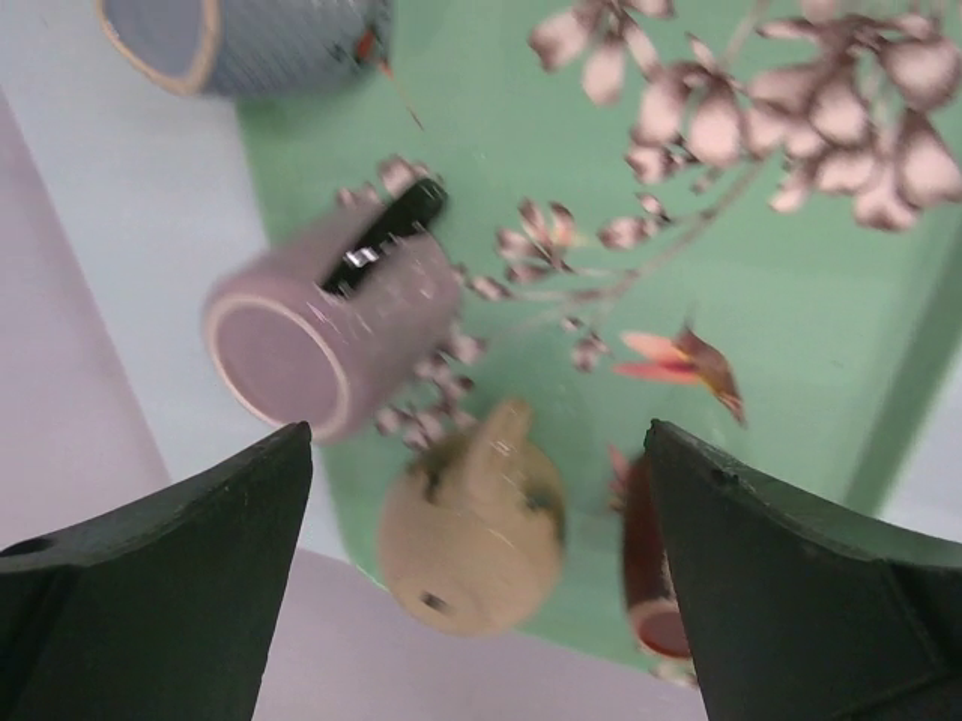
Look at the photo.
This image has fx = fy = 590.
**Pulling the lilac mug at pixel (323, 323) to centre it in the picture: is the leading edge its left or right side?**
Right

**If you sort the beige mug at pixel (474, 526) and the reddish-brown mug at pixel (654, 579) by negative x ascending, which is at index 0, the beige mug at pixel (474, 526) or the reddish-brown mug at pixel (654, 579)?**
The reddish-brown mug

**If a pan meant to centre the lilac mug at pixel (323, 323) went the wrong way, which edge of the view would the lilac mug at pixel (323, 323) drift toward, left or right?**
Left

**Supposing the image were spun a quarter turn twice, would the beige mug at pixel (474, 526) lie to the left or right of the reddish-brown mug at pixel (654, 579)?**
Right

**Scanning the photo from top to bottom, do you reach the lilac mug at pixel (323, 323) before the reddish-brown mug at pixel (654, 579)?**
Yes

